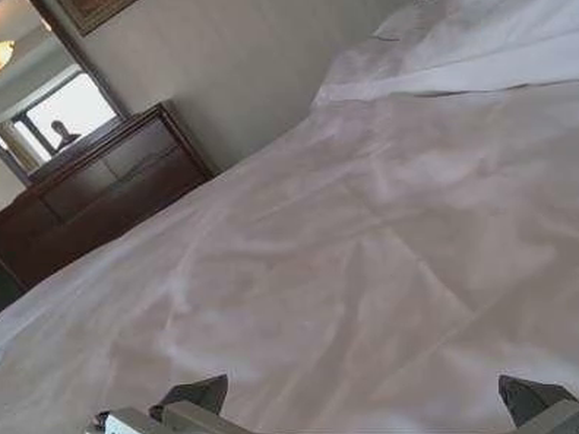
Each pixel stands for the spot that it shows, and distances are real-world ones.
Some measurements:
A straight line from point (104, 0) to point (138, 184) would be 41 inches long.
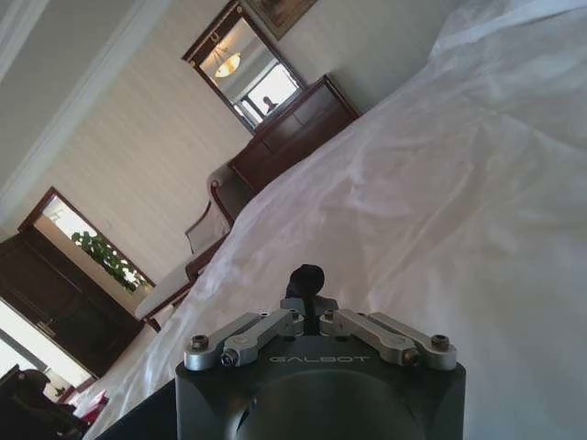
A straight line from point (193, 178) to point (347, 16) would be 86 inches long.
